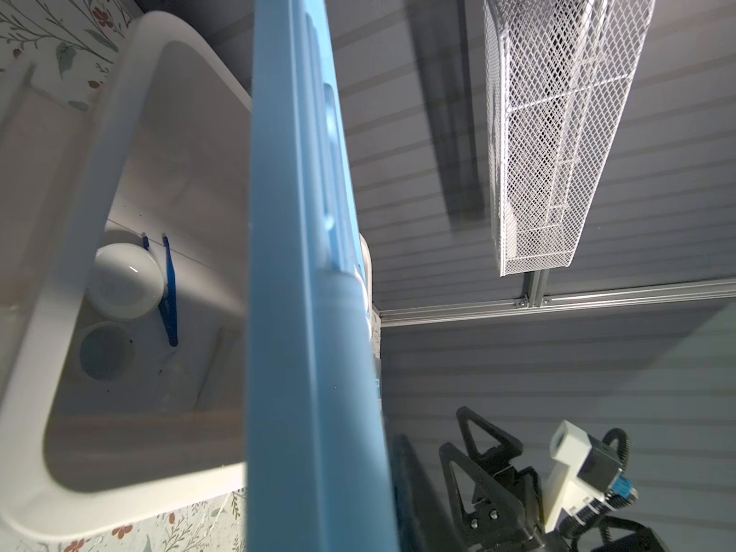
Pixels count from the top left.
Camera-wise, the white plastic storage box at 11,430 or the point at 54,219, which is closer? The white plastic storage box at 11,430
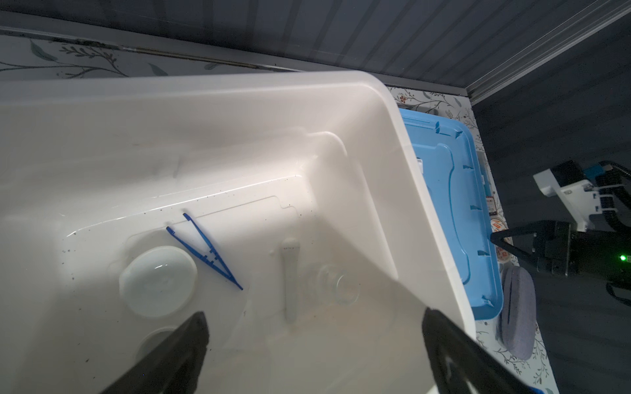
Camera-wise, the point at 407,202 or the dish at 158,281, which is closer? The point at 407,202
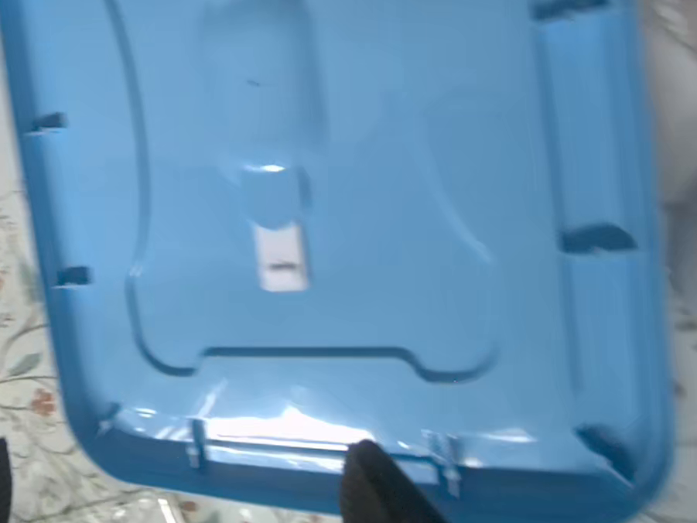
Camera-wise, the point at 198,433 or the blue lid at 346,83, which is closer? The blue lid at 346,83
